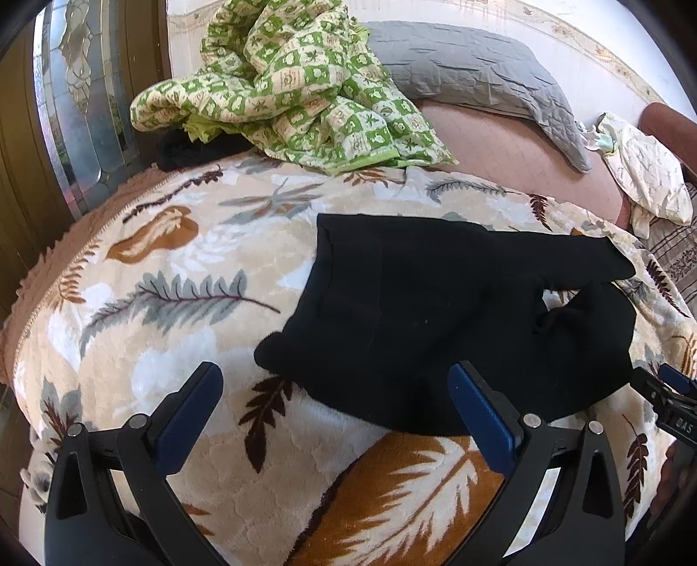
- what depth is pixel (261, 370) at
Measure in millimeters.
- 184 millimeters.
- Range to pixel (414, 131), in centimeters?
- 41.5 centimeters.
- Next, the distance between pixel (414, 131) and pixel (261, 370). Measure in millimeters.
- 457 millimeters.
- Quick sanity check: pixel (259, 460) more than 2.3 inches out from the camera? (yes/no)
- Yes.
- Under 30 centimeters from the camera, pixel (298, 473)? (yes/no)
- Yes.
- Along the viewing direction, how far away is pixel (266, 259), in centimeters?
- 24.6 centimeters.
